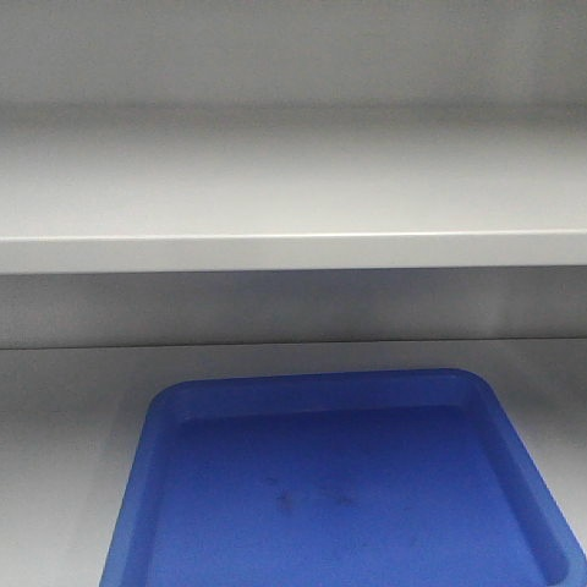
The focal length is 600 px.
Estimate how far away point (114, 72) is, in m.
0.603
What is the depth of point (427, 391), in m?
0.611
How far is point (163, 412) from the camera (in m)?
0.564
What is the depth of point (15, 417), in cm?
60.1
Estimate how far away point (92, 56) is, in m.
0.594
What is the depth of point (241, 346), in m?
0.725
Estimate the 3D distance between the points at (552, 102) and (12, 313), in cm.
65.1
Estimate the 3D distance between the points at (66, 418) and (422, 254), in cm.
45.6
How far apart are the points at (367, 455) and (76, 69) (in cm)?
47.1
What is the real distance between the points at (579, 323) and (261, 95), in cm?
47.1
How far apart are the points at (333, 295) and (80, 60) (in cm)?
36.5
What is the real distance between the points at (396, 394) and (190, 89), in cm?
37.3
